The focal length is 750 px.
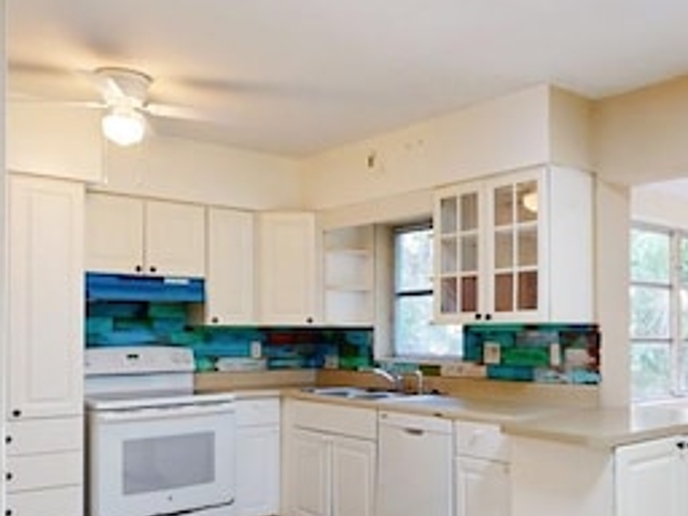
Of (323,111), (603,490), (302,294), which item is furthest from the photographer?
(302,294)

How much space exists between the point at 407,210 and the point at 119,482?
6.96ft

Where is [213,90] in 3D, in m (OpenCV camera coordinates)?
(-0.57, -0.78, 3.93)

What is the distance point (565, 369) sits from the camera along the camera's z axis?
12.5 ft

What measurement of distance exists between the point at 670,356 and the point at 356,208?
2.67 m

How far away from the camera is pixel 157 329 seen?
5033 millimetres

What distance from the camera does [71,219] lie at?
14.3 feet

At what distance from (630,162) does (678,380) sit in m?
2.64

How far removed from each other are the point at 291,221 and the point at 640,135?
8.00 feet

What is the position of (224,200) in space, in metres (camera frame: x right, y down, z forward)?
(-0.68, -0.34, 5.02)

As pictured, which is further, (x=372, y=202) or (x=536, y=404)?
(x=372, y=202)

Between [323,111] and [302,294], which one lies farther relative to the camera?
[302,294]

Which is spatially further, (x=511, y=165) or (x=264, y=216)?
(x=264, y=216)

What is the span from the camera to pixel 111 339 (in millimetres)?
4875

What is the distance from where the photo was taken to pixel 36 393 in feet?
13.7

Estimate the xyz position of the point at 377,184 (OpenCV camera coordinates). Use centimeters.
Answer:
(24, -43, 460)

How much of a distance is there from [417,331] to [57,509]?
88.9 inches

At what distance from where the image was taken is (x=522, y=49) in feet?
10.2

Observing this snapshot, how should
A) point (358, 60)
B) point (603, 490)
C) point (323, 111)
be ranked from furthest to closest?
point (323, 111) → point (358, 60) → point (603, 490)

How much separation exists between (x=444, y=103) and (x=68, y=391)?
2436 mm

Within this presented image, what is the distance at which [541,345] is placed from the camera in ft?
13.0

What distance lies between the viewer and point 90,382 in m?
4.83

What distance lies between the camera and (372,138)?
4.65 metres
